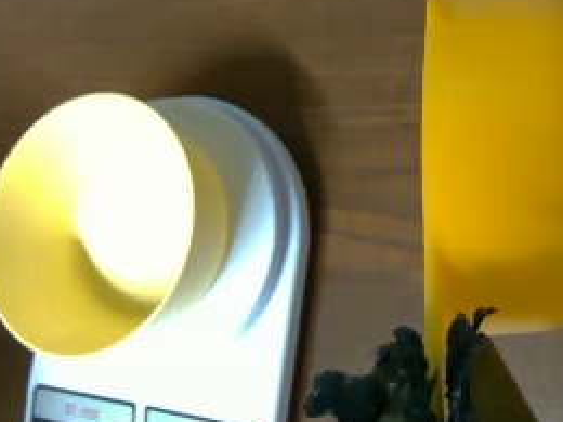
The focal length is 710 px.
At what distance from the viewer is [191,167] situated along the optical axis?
31.9 cm

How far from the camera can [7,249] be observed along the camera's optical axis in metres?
0.371

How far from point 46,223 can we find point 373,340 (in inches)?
6.87

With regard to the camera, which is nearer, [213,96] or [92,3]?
[213,96]

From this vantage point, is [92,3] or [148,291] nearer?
[148,291]

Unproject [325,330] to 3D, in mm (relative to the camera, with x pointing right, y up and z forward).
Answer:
(24, -60, 365)

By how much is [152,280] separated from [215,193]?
0.065m

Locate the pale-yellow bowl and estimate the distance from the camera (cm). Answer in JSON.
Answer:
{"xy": [96, 223], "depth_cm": 39.0}

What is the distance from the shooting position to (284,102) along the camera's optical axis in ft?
1.300

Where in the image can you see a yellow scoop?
(516, 150)

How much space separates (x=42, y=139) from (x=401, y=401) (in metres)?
0.316

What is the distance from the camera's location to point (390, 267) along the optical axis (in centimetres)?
35.3

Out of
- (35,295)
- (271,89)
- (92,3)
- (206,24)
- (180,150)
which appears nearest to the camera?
(180,150)

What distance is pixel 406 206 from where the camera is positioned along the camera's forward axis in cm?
35.3

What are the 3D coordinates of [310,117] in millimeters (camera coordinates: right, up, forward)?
(17, 51, 387)

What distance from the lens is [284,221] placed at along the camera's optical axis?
1.159 feet

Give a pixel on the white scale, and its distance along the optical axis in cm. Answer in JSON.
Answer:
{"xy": [265, 366], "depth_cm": 35.3}

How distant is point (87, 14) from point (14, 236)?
0.175 m

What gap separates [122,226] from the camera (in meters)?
0.383

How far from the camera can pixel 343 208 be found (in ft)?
1.214
